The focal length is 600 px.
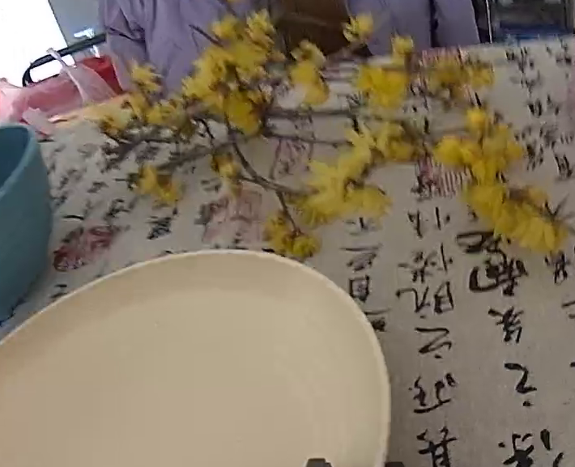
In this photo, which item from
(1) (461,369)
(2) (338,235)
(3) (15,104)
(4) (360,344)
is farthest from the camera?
(3) (15,104)

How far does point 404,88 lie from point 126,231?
0.17 metres

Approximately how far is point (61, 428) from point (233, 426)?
0.233ft

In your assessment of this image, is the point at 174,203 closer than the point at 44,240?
No

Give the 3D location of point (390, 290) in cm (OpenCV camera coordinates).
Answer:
(4.1, 2.3, 23.8)

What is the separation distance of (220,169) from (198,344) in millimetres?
155

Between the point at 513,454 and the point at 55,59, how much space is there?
1.47 meters

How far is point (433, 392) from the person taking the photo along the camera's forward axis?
196 millimetres

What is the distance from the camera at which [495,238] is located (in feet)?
0.80

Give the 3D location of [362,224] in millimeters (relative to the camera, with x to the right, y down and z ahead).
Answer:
(34, -4, 274)

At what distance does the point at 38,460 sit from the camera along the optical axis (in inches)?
7.75

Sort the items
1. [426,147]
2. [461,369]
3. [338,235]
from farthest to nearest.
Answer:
[426,147] > [338,235] > [461,369]

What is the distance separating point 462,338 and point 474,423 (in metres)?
0.04

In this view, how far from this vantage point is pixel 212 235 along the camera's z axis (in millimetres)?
298

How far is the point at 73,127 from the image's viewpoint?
481 mm

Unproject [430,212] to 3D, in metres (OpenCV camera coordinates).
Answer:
(0.064, -0.010, 0.269)

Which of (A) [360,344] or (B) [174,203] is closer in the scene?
(A) [360,344]

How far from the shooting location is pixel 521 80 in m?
0.34

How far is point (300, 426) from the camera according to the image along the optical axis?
0.563 ft

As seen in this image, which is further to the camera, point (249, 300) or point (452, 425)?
point (249, 300)

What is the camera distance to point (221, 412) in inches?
7.54

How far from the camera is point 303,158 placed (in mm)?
328

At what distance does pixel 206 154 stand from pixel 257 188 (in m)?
0.04
